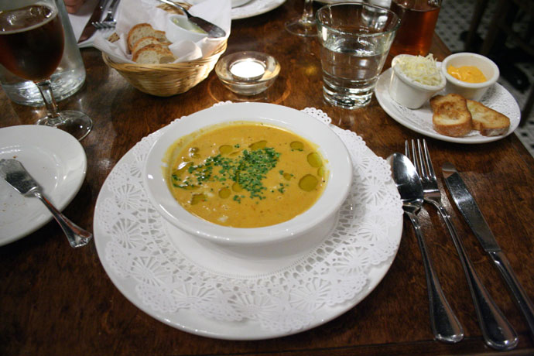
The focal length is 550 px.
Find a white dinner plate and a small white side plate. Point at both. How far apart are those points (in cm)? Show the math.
White dinner plate: pixel (247, 271), depth ≈ 45.6 cm
Small white side plate: pixel (424, 113), depth ≈ 65.4 cm
Difference in the image plane ≈ 25.6 cm
Depth difference = 65.4 - 45.6 = 19.8 cm
Distance = √(difference in the image plane² + depth difference²) = √(25.6² + 19.8²) = 32.4 cm
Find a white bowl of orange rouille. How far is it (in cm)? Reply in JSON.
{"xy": [248, 174], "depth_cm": 51.5}
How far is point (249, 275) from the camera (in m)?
0.454
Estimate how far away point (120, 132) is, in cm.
64.1
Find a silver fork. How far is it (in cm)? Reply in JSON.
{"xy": [479, 294], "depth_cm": 45.1}
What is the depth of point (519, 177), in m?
0.576
